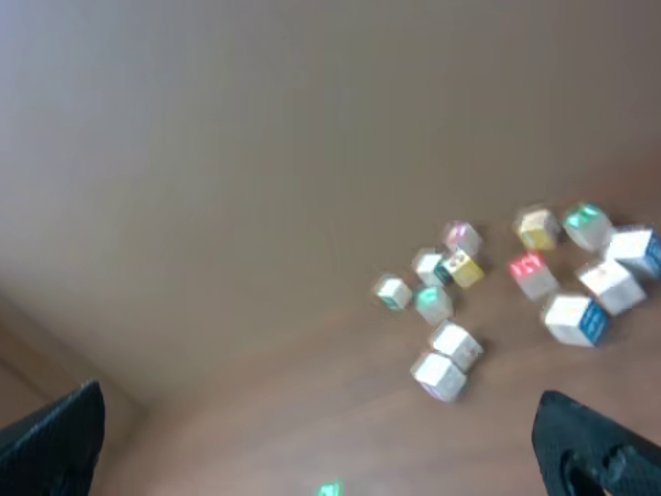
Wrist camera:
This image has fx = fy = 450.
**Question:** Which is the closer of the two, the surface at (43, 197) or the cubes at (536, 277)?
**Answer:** the cubes at (536, 277)

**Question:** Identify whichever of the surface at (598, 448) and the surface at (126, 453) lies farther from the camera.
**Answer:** the surface at (126, 453)

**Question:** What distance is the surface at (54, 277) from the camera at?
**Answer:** about 875 mm

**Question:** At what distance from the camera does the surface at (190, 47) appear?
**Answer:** about 564 mm

